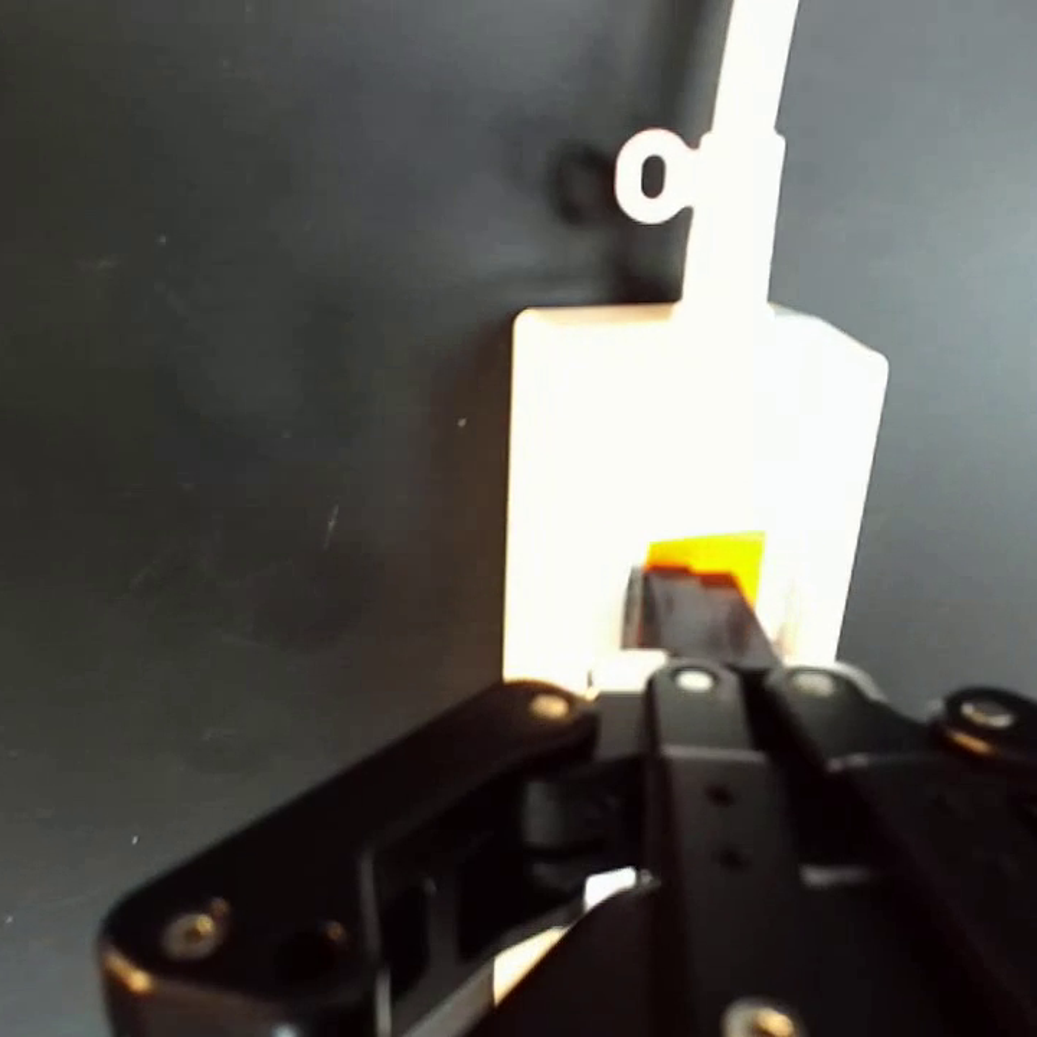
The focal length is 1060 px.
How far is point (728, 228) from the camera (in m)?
0.165
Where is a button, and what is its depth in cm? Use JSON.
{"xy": [730, 555], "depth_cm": 17.5}
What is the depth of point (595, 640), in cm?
18.2
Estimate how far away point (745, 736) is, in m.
0.115
